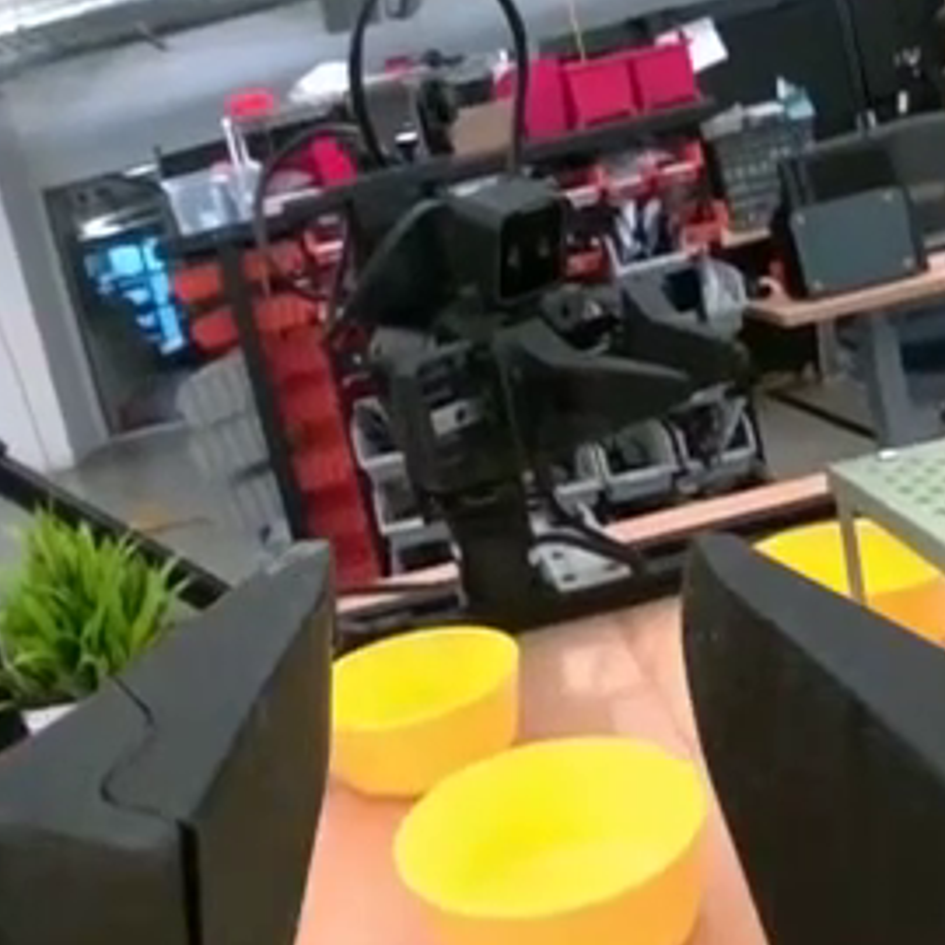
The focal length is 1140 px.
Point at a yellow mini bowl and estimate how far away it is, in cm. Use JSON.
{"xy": [544, 848], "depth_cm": 46.3}
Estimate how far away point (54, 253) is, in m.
5.042
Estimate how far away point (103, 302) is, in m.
5.092
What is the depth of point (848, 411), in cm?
388.1
